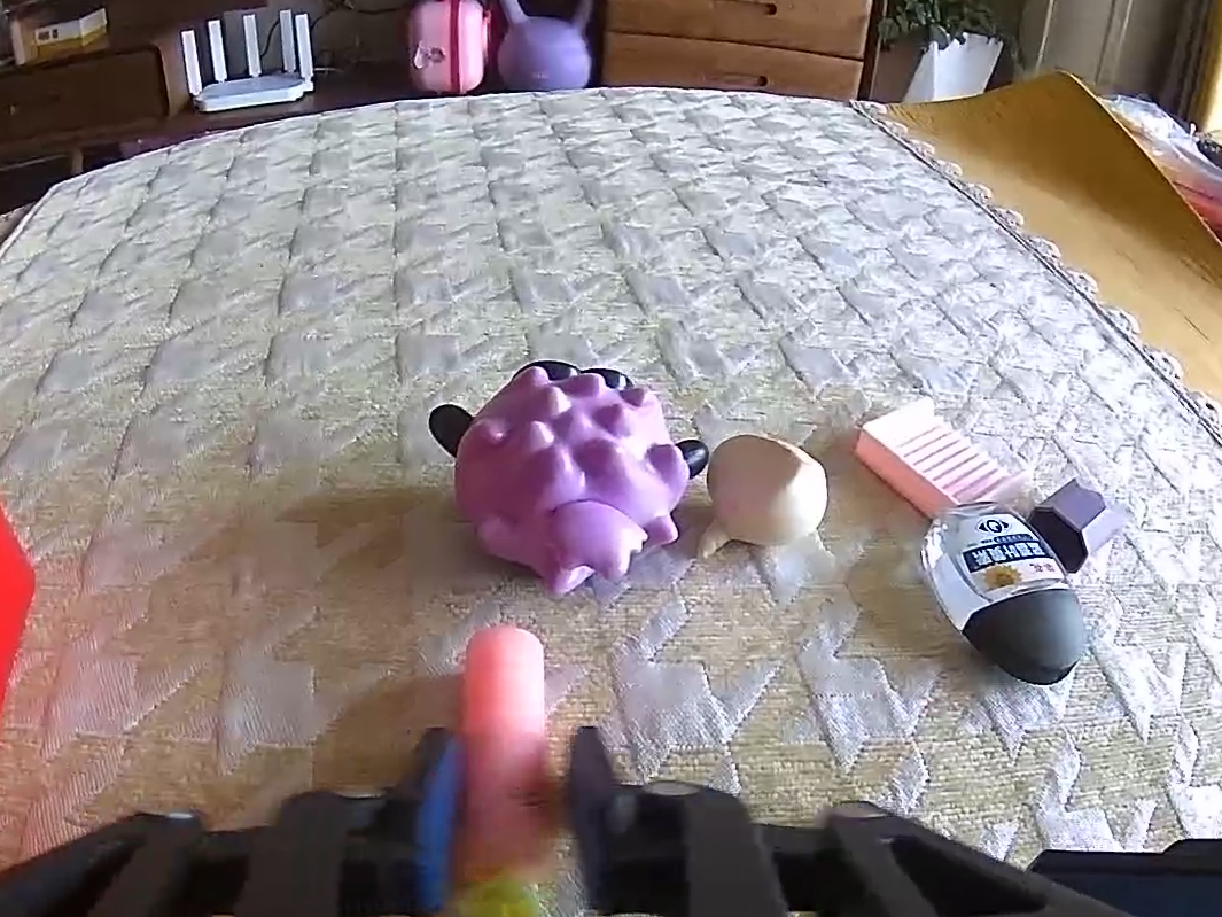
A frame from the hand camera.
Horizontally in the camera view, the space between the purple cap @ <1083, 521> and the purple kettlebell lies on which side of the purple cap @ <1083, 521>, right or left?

Left

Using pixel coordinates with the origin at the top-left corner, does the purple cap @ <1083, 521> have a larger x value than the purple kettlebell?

Yes

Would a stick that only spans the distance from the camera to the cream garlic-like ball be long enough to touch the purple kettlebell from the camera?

No

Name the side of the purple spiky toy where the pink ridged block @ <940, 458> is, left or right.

Right

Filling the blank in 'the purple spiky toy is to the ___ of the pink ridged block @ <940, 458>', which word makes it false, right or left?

Right

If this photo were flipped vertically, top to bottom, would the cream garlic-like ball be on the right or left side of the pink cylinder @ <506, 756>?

Right

